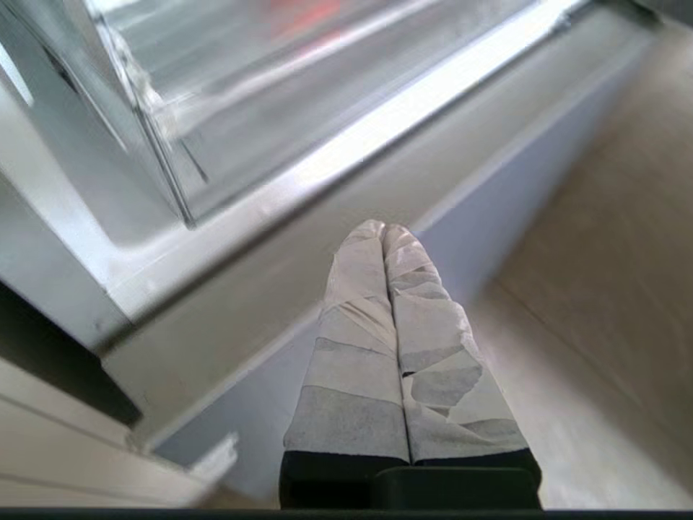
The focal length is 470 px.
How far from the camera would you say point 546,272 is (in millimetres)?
1235

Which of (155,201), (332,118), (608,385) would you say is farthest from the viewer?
(608,385)

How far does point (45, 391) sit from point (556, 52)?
1.605 ft

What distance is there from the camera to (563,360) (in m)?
1.116

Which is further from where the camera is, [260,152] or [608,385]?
[608,385]

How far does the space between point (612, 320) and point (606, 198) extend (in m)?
0.390

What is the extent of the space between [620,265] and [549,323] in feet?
0.950

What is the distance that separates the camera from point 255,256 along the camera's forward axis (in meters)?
0.315

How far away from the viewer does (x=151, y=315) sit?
0.975 feet

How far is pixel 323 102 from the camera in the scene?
0.331 meters

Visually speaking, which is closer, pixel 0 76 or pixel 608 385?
pixel 0 76

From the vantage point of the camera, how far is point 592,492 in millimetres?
984

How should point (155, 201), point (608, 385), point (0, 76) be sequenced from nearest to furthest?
point (0, 76) → point (155, 201) → point (608, 385)

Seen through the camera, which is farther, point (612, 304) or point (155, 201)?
point (612, 304)

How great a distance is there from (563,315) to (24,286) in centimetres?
118.6

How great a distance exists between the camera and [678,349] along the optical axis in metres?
1.149

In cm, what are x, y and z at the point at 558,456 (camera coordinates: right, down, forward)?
(46.0, 42.6, 101.3)

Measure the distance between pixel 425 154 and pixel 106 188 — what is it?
0.236m

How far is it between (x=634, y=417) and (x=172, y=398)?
1130mm

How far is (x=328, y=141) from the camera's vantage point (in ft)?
1.112

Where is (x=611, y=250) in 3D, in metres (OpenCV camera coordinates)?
(0.722, -0.026, 1.282)

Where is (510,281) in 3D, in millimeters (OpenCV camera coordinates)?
(421, 55, 1215)

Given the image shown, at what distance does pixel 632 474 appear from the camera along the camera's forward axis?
39.57 inches
